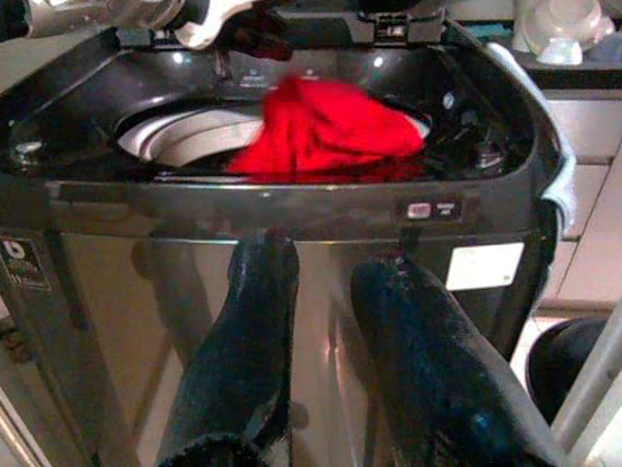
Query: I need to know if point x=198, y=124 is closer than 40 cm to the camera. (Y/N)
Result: N
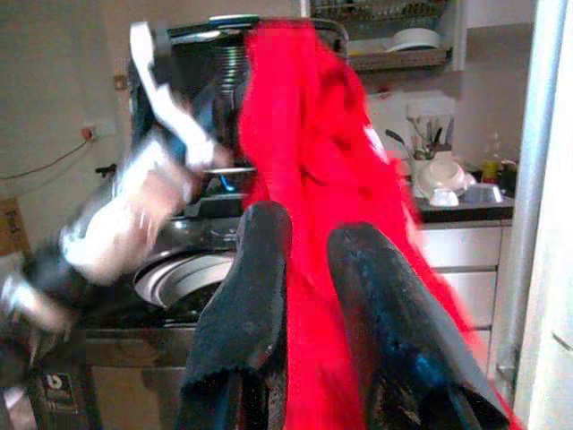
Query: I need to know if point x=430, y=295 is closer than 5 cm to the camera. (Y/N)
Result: N
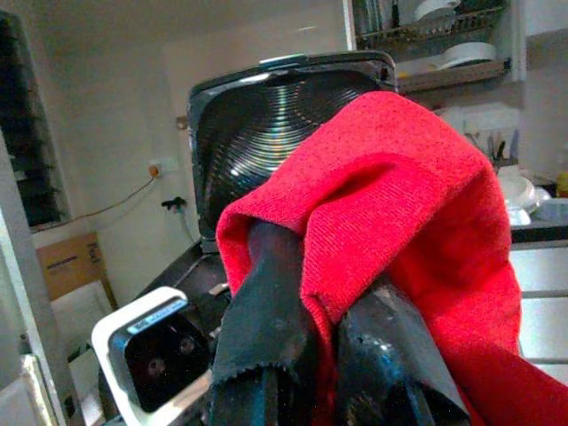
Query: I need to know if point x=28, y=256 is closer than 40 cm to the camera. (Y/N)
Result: N
